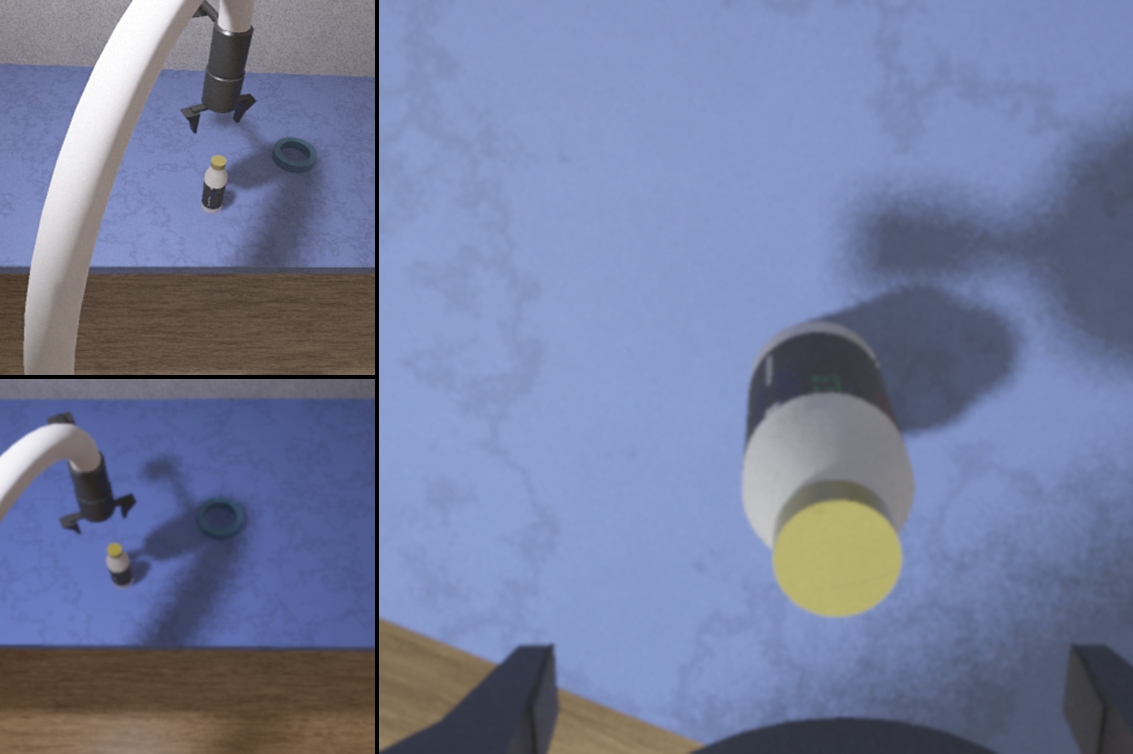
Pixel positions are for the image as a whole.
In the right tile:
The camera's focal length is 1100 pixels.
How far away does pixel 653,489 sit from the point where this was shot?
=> Around 398 mm.
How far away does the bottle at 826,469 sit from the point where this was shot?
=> Around 269 mm.
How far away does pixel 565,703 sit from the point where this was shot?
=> Around 1306 mm.
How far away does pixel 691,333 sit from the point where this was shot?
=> Around 381 mm.
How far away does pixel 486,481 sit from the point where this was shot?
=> Around 398 mm.
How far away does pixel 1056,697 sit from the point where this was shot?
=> Around 421 mm.
